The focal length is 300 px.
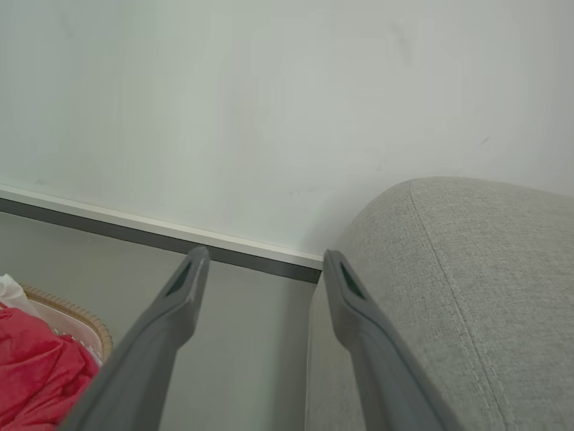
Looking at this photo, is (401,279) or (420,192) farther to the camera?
(420,192)

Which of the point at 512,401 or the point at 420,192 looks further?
the point at 420,192

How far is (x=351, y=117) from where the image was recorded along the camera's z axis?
0.415 meters

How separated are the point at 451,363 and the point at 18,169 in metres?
0.711

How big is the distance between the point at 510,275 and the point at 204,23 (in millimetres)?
407

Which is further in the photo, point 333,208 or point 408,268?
point 333,208

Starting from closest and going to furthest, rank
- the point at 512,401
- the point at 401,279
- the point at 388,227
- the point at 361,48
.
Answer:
the point at 512,401
the point at 401,279
the point at 388,227
the point at 361,48

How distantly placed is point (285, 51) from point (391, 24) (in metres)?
0.126

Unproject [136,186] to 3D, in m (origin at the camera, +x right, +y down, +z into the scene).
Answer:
(-0.270, -0.052, 0.509)

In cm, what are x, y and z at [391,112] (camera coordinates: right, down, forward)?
(13.8, -13.8, 40.8)

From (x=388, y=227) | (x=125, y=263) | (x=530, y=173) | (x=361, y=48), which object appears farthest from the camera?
(x=125, y=263)

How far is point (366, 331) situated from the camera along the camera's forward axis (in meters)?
0.072

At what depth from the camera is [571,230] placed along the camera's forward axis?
22.2 cm

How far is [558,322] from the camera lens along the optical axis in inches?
6.04

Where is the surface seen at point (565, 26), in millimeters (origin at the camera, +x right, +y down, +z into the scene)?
(312, -213, 337)

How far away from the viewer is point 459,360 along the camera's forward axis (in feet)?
0.496

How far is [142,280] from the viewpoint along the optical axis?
50.3cm

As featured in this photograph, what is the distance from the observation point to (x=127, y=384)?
0.056 m

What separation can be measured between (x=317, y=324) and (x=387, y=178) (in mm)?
250

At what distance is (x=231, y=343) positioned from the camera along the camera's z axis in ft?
1.490

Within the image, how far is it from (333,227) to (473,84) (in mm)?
279

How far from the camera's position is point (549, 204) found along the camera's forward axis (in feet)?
0.847

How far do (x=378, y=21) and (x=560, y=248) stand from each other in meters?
0.300
